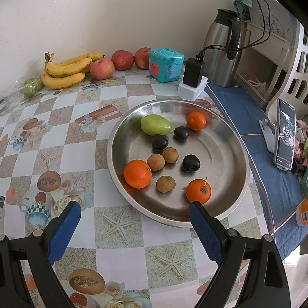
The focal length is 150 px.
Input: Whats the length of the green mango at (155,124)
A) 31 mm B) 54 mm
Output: B
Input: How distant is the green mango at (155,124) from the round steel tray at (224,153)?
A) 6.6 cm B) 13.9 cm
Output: B
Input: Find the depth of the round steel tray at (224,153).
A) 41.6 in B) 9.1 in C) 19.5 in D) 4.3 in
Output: B
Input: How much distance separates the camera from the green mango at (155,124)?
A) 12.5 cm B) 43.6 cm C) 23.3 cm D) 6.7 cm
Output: C
